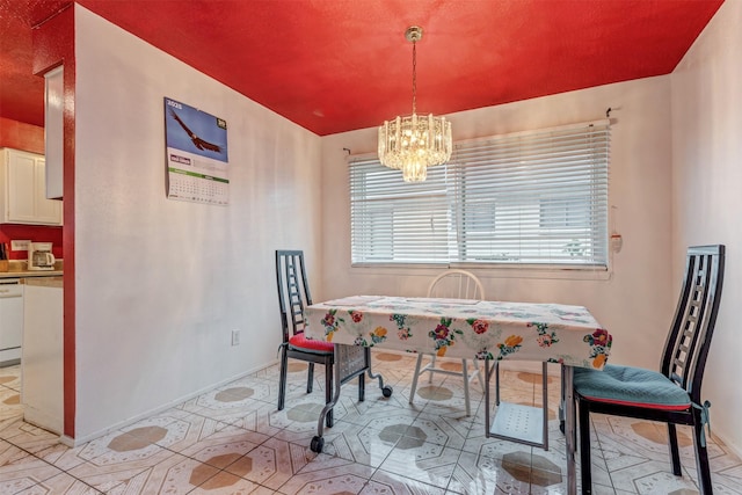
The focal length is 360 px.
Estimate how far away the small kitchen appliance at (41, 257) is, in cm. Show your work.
Endpoints: (41, 242), (41, 270)
Actual size ≈ 29.5 cm
Size in the image = 270 − 242 = 28 px
Depth = focal length × actual size ÷ size in the image = 360 × 29.5 ÷ 28 = 379.3 cm
